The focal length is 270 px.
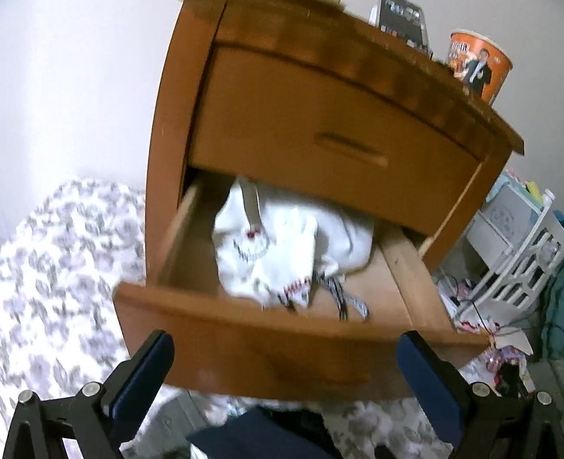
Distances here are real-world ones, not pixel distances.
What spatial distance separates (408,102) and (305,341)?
0.275 metres

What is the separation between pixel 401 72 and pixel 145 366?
327 millimetres

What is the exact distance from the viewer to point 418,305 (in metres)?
0.347

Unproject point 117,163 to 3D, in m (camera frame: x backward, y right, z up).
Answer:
(-0.645, -0.467, 0.200)

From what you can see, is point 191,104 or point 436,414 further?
point 191,104

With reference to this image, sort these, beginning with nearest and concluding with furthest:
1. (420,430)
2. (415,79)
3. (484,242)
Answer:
(415,79) → (420,430) → (484,242)

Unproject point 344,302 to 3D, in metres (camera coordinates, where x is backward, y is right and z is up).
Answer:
(-0.331, 0.081, -0.094)

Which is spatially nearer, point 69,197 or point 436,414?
point 436,414

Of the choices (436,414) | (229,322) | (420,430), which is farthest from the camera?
(420,430)

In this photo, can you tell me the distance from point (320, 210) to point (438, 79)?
238 mm

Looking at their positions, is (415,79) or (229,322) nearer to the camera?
(229,322)

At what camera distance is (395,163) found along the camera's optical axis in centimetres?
30.9

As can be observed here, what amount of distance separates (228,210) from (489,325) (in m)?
0.899

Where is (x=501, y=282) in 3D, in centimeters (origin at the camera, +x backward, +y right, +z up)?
(-58.4, 65.5, -13.8)

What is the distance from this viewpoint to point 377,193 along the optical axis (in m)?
0.333

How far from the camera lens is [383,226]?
1.562 feet

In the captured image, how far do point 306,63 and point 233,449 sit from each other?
399 mm

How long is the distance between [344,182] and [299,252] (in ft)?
0.342

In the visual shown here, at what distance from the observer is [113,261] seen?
1.508ft

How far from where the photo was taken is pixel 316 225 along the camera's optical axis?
32.4 cm

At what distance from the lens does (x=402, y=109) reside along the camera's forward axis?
267 mm

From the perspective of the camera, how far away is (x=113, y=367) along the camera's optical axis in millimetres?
303

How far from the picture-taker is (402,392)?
0.866 feet
